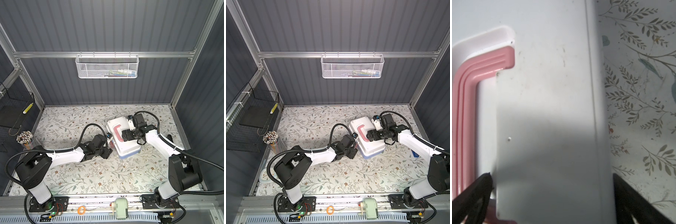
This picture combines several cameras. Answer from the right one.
Cam view up-or-down from the tool axis for the flat pink handle located at column 464, row 116: Up.
Aim at the white lid located at column 547, row 97 image vertical direction: Up.
the flat pink handle located at column 464, row 116 horizontal side vs hand: Left.
